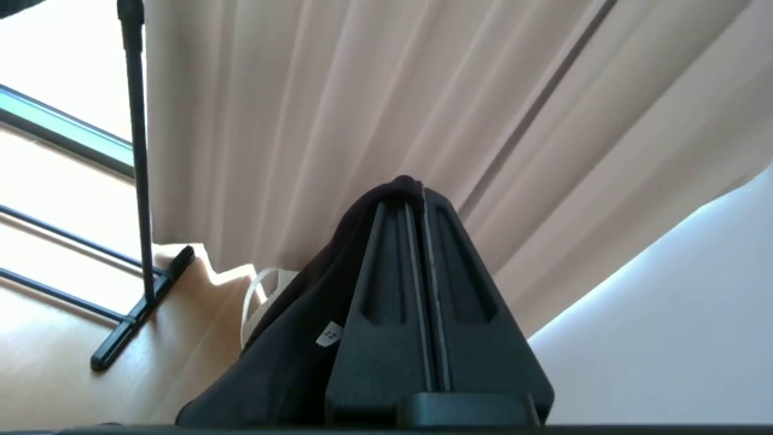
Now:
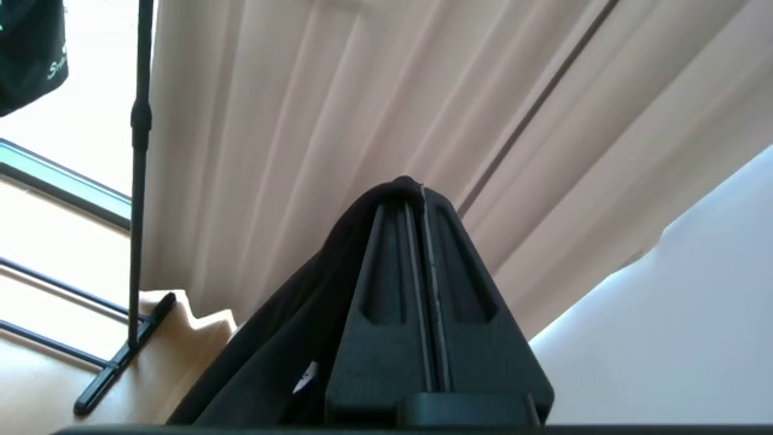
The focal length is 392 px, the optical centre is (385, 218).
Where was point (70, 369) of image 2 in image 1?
[85, 323]
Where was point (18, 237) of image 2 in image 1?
[26, 188]
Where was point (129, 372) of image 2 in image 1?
[148, 327]
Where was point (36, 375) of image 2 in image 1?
[50, 329]
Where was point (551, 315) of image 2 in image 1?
[622, 258]
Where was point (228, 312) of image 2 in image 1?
[250, 267]
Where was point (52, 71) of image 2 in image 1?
out of view
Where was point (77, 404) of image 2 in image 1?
[94, 359]
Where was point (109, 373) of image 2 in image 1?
[126, 328]
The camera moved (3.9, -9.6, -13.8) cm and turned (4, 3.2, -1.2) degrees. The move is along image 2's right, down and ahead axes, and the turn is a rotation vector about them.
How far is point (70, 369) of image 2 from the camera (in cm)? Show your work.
Same point in image 1: (85, 323)
Lens distortion: small
Without the rotation = (85, 323) rotated by (-4, -3.2, 1.2) degrees = (39, 352)
Parallax in x = 39 − 70 = -31 px
Pixels from centre = 39 − 385 = -346 px
Depth = (focal length × move right − pixels from centre × move ahead) ÷ parallax = (392 × 3.9 − (-346) × (-13.8)) ÷ (-31) = (1528.8 − 4774.8) ÷ (-31) = -3246 ÷ (-31) = 104.7 cm
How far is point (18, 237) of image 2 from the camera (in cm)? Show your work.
Same point in image 1: (26, 188)
Lens distortion: too large to triangulate
Depth ≈ 123.2 cm
